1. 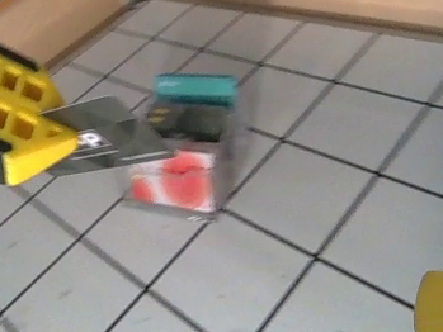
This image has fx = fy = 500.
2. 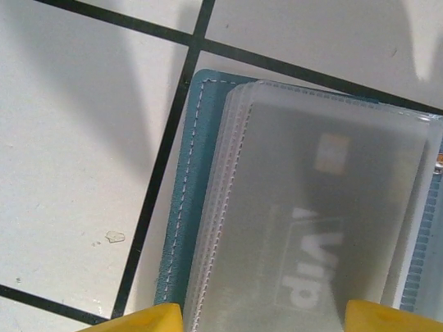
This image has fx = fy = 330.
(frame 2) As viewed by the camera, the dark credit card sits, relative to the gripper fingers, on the right.
